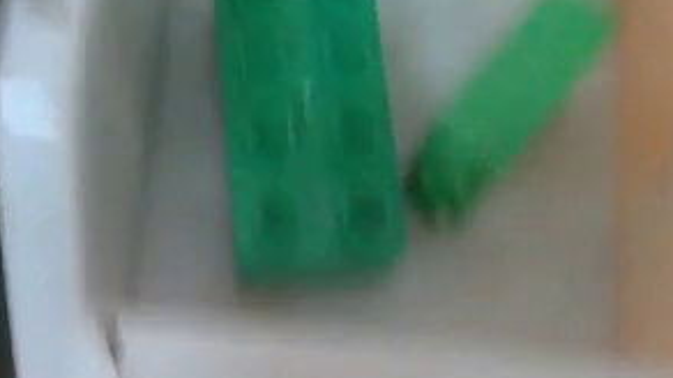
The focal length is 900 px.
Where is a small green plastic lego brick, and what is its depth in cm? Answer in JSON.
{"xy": [307, 107], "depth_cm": 17.1}
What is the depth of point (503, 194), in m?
0.190
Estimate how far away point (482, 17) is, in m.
0.199
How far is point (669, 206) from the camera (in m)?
0.163
